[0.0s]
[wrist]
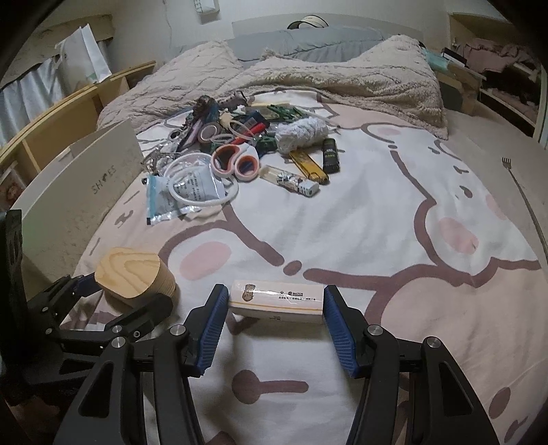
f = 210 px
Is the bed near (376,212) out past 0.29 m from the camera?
no
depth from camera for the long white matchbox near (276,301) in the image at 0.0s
approx. 0.112 m
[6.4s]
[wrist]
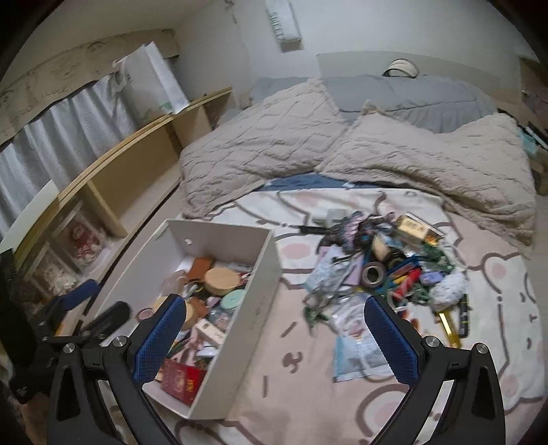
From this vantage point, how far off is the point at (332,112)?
approx. 0.657 m
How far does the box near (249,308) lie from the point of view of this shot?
approx. 0.269 m
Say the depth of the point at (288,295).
approx. 0.364 m
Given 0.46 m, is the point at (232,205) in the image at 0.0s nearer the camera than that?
yes
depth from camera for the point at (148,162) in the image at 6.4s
approx. 0.863 m
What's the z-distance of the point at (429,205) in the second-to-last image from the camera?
approx. 0.168 m
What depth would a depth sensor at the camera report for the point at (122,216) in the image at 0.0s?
approx. 0.239 m
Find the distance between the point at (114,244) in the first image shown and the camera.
approx. 0.201 m
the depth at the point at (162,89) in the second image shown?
approx. 0.607 m
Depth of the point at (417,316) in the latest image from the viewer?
approx. 0.252 m
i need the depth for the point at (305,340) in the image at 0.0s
approx. 0.114 m
